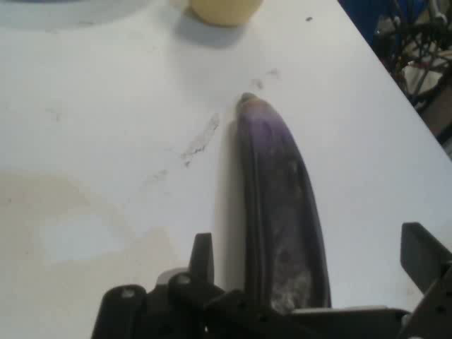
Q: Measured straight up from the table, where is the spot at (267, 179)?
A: 27 mm
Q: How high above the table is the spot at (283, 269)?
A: 30 mm
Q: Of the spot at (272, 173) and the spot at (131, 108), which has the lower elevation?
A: the spot at (131, 108)
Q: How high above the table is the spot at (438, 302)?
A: 121 mm
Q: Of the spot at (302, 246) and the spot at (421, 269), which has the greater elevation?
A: the spot at (421, 269)
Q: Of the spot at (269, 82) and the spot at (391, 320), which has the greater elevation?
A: the spot at (391, 320)
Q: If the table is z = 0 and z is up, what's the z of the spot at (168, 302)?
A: 88 mm
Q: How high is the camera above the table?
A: 212 mm
